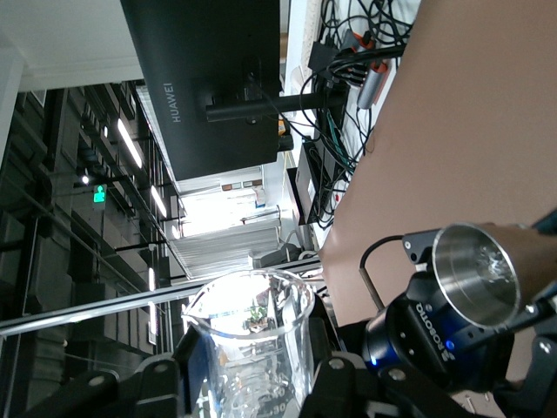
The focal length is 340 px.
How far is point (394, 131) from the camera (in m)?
0.59
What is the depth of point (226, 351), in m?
0.13
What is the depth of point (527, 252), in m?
0.15
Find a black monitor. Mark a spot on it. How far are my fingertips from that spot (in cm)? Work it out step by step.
Where the fingertips would meet: pixel (258, 333), depth ≈ 16.4 cm
Black monitor: pixel (207, 52), depth ≈ 73.9 cm
Forward = object depth - fingertip depth = 73.9 - 16.4 = 57.5 cm
Right of the fingertips ≈ -15.0 cm
Down from the fingertips ≈ -40.7 cm
Total distance = sqrt(forward^2 + right^2 + down^2) = sqrt(57.5^2 + (-15.0)^2 + (-40.7)^2) = 72.0 cm
